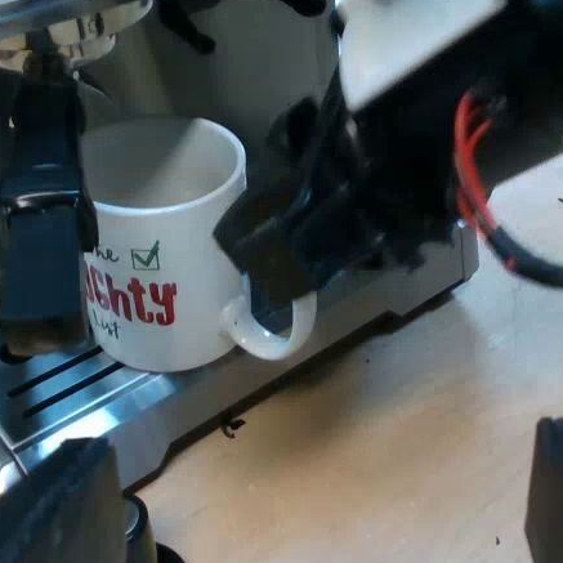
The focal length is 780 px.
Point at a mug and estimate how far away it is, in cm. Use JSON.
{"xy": [164, 227], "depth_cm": 31.1}
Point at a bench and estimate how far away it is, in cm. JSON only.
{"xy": [419, 407], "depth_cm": 43.2}
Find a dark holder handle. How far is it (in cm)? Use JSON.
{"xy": [43, 227], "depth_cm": 22.5}
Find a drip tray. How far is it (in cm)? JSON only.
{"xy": [71, 394], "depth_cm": 36.0}
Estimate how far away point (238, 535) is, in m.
0.371
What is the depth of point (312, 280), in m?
0.192
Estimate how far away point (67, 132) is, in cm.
26.0
